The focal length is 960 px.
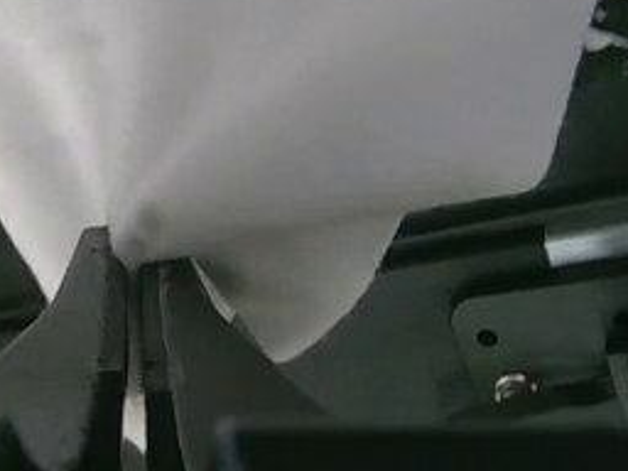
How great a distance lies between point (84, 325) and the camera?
4.03 inches

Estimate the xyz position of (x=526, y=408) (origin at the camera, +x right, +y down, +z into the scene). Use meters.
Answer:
(0.065, 0.053, 0.325)

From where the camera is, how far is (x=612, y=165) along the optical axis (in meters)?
0.297

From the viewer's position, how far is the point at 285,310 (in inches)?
5.67

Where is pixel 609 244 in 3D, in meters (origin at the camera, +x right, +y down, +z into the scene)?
(0.085, 0.002, 0.302)

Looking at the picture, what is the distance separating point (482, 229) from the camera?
0.317 metres

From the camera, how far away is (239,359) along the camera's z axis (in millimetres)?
96

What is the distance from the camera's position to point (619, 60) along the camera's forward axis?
0.278 metres

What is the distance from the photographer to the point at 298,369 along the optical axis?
354 mm

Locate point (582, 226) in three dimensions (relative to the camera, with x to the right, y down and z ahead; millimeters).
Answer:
(78, -3, 304)

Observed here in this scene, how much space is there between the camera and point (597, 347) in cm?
31.0

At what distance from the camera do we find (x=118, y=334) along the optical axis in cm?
10.2

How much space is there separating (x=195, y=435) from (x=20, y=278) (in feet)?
1.052
